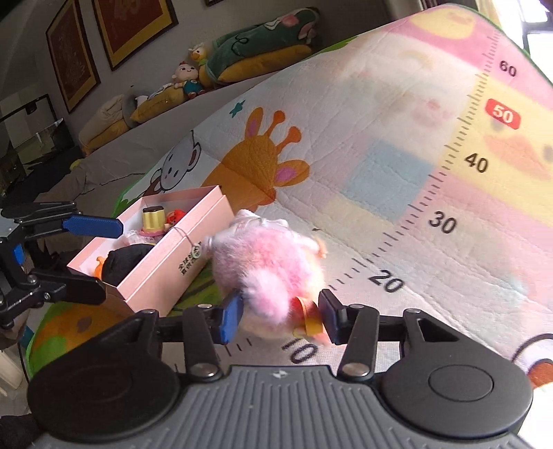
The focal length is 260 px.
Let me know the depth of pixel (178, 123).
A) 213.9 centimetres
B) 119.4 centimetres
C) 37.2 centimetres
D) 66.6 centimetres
B

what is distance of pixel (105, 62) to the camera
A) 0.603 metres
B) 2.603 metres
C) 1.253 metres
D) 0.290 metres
C

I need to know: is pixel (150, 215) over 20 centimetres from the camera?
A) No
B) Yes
B

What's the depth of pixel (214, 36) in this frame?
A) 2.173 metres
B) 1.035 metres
B

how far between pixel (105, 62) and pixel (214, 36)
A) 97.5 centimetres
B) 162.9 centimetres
A

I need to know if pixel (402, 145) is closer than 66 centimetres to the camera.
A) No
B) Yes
B

